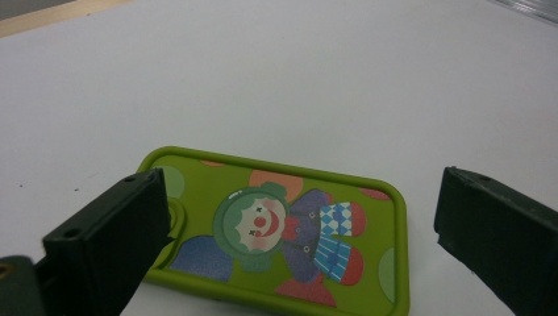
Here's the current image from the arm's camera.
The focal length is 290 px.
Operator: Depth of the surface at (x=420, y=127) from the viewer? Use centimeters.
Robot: 20.2cm.
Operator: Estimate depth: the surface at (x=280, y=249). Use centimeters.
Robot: 14.1cm.
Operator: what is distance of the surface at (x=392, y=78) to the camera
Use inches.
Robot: 9.2in.
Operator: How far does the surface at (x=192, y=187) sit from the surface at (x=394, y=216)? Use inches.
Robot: 4.4in.
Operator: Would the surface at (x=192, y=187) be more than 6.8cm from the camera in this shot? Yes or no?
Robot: Yes.
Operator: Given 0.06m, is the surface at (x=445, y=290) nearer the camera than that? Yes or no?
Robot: No.
